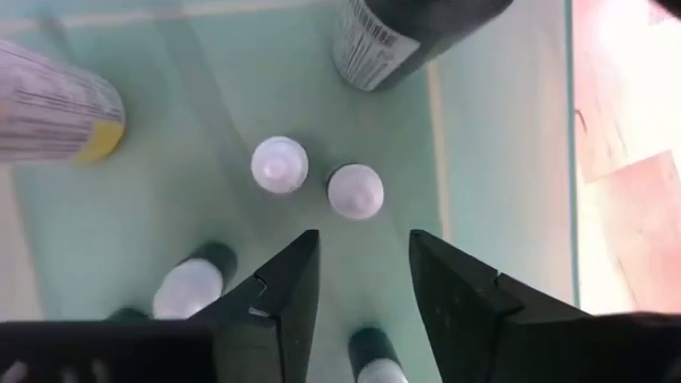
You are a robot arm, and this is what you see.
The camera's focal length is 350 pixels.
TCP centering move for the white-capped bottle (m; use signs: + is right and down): -0.006, -0.019
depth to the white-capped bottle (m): 0.103
